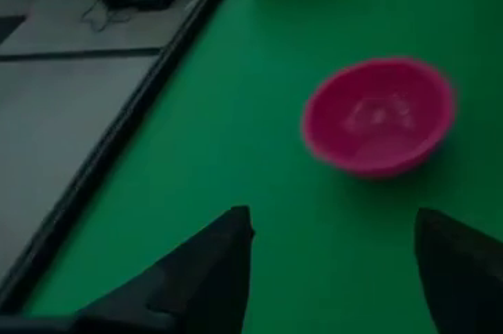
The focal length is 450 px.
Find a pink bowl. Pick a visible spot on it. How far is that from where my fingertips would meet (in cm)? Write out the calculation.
Where the fingertips would meet: pixel (342, 232), depth ≈ 11.0 cm
Pink bowl: pixel (377, 113), depth ≈ 39.6 cm
Ahead = object depth - fingertip depth = 39.6 - 11.0 = 28.6 cm
Right of the fingertips ≈ 5.8 cm
Down from the fingertips ≈ -5.4 cm
Distance = √(ahead² + right² + down²) = √(28.6² + 5.8² + (-5.4)²) = 29.7 cm
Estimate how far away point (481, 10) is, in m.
0.471
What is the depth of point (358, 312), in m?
0.309
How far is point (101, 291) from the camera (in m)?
0.385
